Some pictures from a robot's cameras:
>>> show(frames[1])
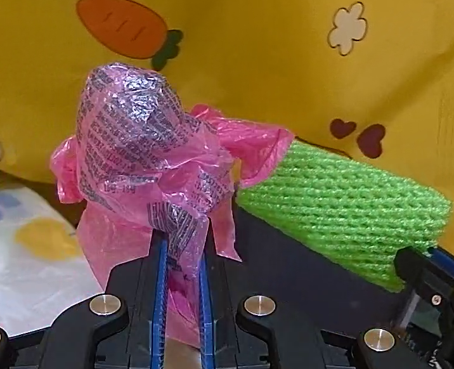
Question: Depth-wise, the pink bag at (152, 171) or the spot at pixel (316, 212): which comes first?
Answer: the pink bag at (152, 171)

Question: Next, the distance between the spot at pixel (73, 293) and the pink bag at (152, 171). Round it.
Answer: 27 cm

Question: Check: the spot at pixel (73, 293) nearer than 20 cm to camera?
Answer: no

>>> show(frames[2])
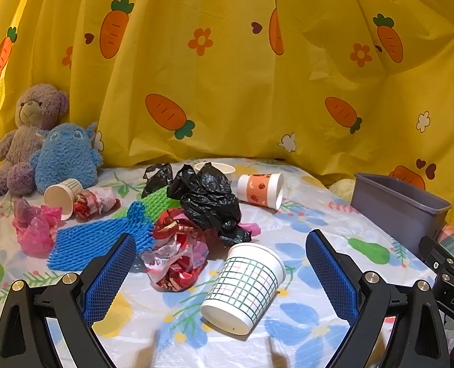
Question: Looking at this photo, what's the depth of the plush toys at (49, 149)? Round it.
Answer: 37 cm

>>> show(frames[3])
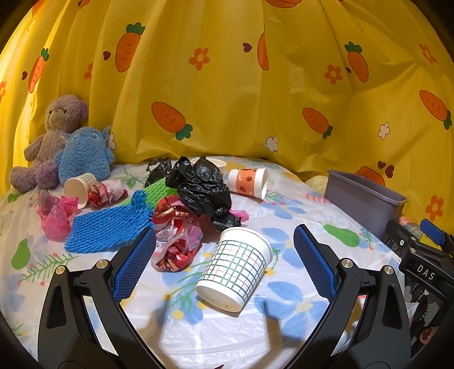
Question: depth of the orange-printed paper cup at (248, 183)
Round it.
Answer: 36 cm

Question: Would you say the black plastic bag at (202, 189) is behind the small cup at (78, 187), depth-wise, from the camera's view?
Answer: no

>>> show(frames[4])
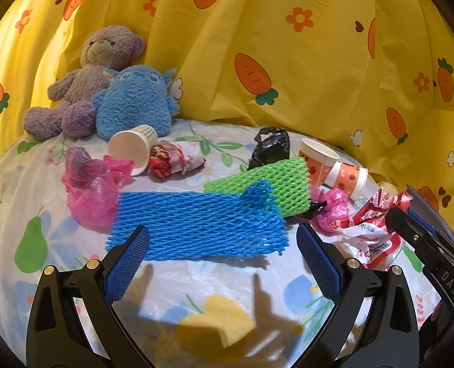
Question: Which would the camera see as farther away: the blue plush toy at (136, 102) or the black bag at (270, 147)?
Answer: the blue plush toy

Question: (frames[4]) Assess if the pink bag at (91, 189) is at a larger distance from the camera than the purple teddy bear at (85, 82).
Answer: no

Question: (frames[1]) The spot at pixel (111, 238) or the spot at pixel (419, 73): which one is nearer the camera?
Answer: the spot at pixel (111, 238)

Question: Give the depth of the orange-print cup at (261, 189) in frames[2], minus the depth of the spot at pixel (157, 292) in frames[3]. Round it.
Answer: 23 cm

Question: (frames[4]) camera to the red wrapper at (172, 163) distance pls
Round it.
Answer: 24 cm

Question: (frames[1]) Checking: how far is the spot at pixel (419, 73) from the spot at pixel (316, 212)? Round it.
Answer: 31 cm

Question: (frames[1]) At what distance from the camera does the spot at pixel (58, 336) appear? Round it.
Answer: 7 cm

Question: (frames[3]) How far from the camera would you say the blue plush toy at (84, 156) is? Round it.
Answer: 35 cm

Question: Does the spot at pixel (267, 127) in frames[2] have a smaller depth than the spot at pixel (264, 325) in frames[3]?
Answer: no

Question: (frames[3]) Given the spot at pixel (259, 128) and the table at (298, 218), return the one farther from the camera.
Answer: the spot at pixel (259, 128)

